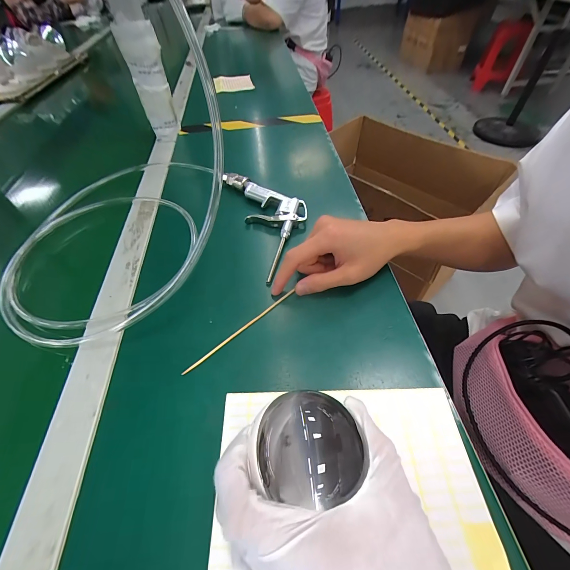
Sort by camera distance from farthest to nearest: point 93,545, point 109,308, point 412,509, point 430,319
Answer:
point 430,319
point 109,308
point 93,545
point 412,509

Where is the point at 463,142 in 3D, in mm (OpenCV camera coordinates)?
(1301, -1040, 2083)

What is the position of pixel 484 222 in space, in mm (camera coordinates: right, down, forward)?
(272, -85, 390)

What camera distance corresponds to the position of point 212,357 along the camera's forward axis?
28.0 cm

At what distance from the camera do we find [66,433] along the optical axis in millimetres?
240

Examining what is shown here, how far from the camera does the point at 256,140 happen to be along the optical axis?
69.4 centimetres

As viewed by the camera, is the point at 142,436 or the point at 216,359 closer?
the point at 142,436

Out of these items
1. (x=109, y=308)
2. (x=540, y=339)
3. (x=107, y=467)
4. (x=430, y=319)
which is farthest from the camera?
(x=430, y=319)

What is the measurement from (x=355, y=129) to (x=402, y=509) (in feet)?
4.131

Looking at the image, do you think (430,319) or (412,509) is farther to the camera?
(430,319)

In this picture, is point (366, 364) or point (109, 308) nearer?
point (366, 364)

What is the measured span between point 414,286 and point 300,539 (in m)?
0.876

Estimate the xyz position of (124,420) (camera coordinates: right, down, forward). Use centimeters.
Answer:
(-13.7, 11.6, 24.4)

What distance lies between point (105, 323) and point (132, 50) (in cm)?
49.6

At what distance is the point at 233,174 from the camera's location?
446 millimetres

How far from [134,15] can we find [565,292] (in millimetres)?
760

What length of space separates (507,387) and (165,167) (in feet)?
1.949

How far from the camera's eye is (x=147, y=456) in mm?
229

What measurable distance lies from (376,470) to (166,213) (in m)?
0.432

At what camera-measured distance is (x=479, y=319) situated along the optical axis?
1.601ft

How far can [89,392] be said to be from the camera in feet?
0.855

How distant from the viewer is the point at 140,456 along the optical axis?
0.750 feet

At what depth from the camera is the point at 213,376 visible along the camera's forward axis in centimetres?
26.8
